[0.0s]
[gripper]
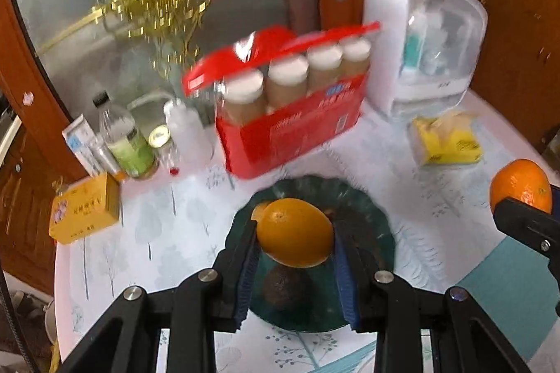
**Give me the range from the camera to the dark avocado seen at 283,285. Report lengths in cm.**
27.1

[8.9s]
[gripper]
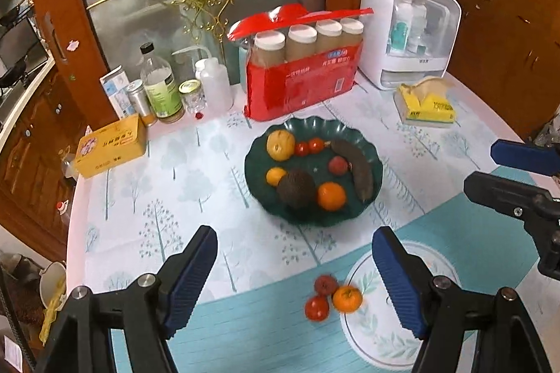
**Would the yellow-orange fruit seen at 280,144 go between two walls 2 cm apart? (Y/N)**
N

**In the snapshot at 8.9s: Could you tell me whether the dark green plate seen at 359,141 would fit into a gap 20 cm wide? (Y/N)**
N

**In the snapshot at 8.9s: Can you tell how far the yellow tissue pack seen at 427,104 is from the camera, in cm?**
50.0

